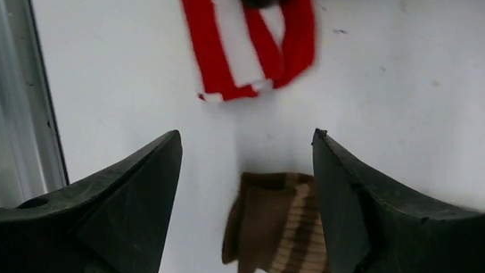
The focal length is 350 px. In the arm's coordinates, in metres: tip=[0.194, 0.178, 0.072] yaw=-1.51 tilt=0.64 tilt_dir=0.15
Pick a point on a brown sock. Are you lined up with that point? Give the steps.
Brown sock: pixel (273, 234)
Where the gripper would land if lowered straight down: (257, 101)
Error right in the picture ≈ 0.011 m
Error up in the picture ≈ -0.083 m
Picture right, in the arm's axes = (cos(yaw), sin(yaw)) = (cos(-1.51), sin(-1.51)) = (0.061, -0.998)
Picture up, in the arm's axes = (-sin(yaw), cos(yaw)) = (0.998, 0.061)
Move = error right × picture right + error up × picture up = 0.011 × (0.061, -0.998) + (-0.083) × (0.998, 0.061) = (-0.082, -0.016) m
New position = tip + move = (0.194, 0.178) + (-0.082, -0.016) = (0.112, 0.162) m
Length of the move = √((-0.082)² + (-0.016)²) = 0.084 m
Lined up (within 0.02 m)? 0.084 ≥ 0.02, so no
